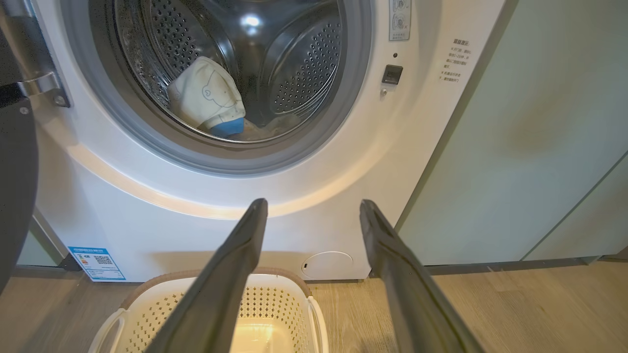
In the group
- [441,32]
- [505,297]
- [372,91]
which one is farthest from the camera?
[505,297]

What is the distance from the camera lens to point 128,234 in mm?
404

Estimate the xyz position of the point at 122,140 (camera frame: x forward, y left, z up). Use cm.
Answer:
(32.4, 26.1, 4.2)

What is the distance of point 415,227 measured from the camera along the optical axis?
48.2cm

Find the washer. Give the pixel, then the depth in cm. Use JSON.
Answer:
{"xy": [148, 220], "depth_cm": 39.0}

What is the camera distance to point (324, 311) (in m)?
0.537

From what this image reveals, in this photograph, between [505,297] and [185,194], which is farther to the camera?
[505,297]

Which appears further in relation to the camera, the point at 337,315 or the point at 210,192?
the point at 337,315

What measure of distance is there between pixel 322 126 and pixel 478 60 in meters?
0.214

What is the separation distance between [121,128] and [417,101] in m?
0.395

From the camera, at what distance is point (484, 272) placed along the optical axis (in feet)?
2.274

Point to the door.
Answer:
(14, 162)

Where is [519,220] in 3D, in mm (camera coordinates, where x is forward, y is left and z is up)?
(516, -449, -109)

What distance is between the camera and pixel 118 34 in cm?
29.1

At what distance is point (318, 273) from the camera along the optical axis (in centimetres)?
54.2

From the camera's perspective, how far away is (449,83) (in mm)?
307

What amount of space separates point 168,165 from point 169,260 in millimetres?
213

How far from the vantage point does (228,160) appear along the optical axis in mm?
366

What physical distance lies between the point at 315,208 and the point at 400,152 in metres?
0.165
